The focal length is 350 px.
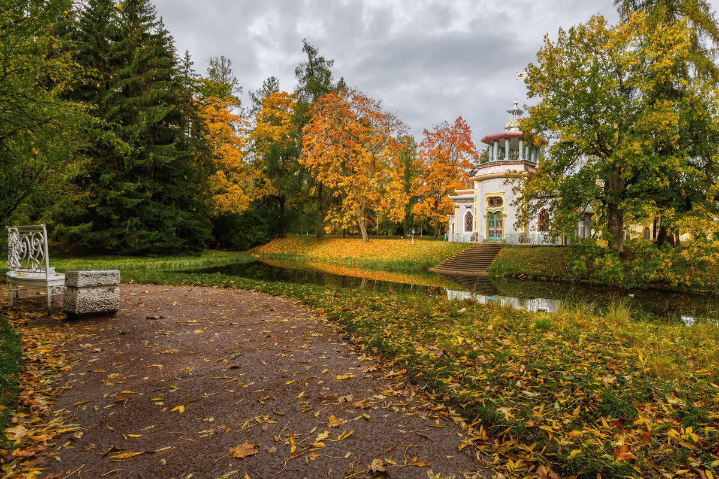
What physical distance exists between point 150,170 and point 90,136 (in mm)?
12258

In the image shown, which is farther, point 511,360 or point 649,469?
point 511,360

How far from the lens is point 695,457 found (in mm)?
2322

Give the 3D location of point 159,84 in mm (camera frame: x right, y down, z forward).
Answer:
(-11534, -8948, 20078)

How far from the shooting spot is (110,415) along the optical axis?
297 centimetres

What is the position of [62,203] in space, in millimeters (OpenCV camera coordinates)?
(-11834, -1421, 13906)

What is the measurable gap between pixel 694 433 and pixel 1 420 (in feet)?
16.7

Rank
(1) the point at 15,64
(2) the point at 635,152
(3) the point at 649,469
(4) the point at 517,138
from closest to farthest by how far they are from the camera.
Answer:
(3) the point at 649,469, (1) the point at 15,64, (2) the point at 635,152, (4) the point at 517,138

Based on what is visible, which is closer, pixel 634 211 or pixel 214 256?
pixel 634 211

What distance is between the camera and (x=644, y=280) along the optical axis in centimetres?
1515

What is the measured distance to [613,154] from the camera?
1389 cm

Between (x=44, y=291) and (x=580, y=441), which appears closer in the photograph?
(x=580, y=441)

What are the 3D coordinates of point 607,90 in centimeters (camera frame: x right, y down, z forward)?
(1037, -626, 1460)

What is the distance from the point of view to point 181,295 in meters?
8.41

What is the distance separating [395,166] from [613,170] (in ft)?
47.0

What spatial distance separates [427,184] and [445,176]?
5.25 feet

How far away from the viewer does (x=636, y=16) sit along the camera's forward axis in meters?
14.6

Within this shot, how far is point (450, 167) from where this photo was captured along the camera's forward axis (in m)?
29.2

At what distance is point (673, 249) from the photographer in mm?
13578

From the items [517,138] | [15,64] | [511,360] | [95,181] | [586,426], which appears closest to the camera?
[586,426]

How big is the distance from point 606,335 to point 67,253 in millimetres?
24328

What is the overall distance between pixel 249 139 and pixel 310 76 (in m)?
7.76

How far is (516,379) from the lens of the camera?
138 inches
